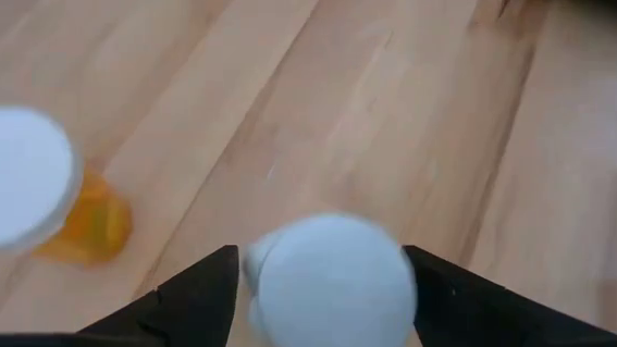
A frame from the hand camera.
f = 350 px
In the wrist view, the vertical jog that puts the tool tip in line with the white cap located at [13, 162] is 2.7 cm up.
The side offset from the fingertips to the white cap located at [13, 162] works out to 9.7 cm to the left.
The estimated depth of the white cap located at [13, 162] from the camera is 10.9 cm.
